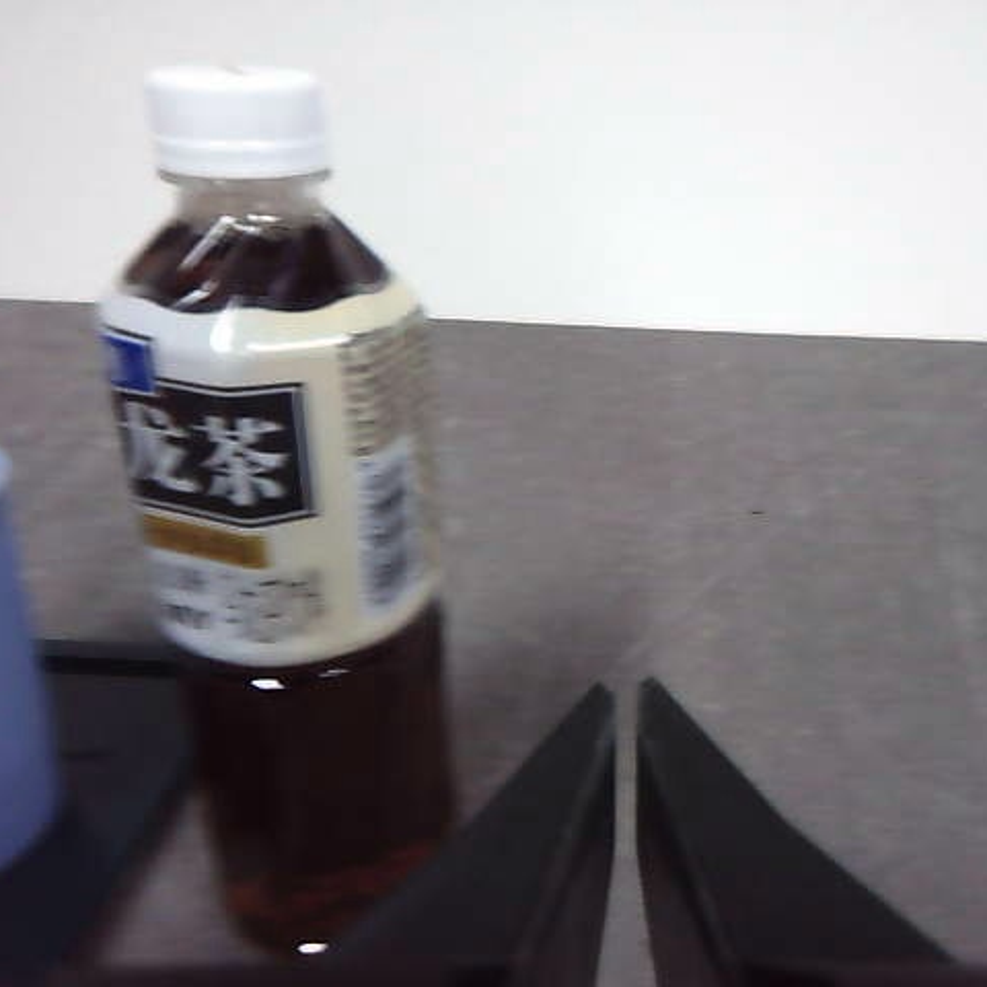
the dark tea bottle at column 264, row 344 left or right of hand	Left.
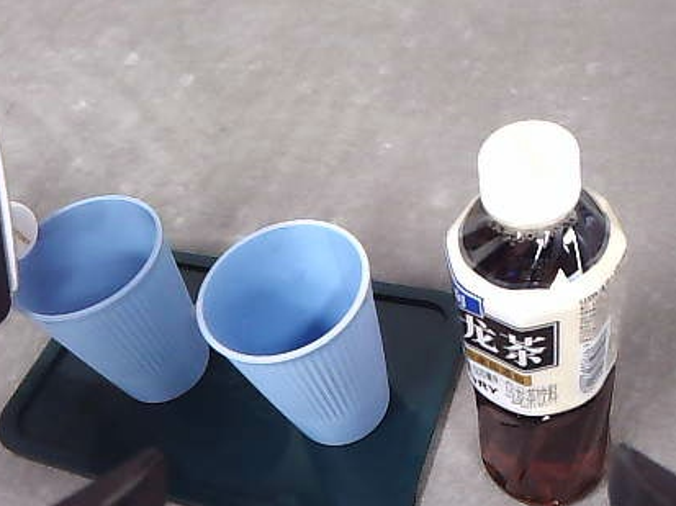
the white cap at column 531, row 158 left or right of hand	Right.
